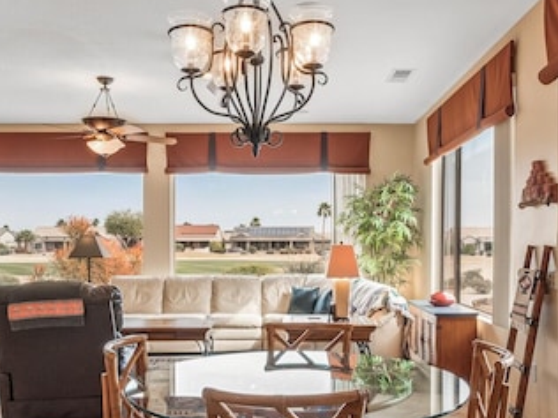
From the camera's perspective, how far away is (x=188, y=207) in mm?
7376

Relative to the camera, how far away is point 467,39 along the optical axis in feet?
13.9

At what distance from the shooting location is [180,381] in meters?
2.46

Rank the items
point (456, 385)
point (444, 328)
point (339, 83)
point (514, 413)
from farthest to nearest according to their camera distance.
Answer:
point (339, 83)
point (444, 328)
point (514, 413)
point (456, 385)

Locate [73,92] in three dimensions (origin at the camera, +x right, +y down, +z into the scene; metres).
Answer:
(-2.03, -1.14, 5.90)

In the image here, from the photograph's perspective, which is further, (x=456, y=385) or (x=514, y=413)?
(x=514, y=413)

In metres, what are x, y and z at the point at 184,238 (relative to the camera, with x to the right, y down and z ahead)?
(-1.19, 0.40, 7.35)

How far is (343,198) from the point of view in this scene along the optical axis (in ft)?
23.5

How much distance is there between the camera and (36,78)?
543 centimetres

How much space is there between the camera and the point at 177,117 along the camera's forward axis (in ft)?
22.8

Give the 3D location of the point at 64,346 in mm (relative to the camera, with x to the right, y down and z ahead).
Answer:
(-1257, 817, 3381)

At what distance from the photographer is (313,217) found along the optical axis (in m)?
7.34

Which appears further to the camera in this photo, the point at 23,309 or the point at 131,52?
the point at 131,52

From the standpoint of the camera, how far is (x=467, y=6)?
3.67 m

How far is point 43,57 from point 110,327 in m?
2.54

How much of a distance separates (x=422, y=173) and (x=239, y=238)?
2456 mm

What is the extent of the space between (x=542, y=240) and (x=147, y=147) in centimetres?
513

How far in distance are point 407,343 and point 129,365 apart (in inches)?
128

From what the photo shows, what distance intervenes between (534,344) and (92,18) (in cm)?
355

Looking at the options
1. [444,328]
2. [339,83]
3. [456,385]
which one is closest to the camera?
[456,385]

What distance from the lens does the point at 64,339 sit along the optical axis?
338 centimetres

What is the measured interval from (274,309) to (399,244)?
5.28ft

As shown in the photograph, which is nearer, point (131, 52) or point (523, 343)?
point (523, 343)
